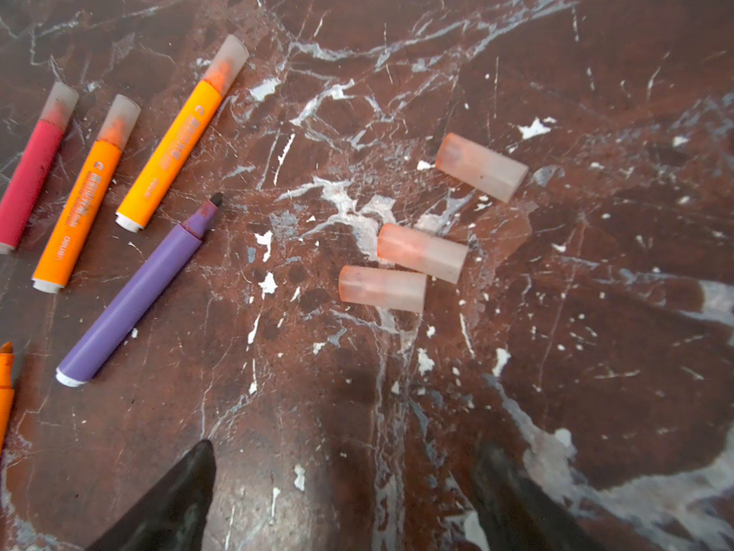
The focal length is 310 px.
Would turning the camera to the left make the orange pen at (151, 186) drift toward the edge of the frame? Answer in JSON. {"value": "no"}
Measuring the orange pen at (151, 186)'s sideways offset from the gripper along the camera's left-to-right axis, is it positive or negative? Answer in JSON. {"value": "negative"}
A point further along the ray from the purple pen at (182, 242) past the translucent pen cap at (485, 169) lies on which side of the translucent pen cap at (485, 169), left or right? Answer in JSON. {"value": "right"}
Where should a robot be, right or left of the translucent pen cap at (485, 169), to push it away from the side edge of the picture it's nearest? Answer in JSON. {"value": "right"}
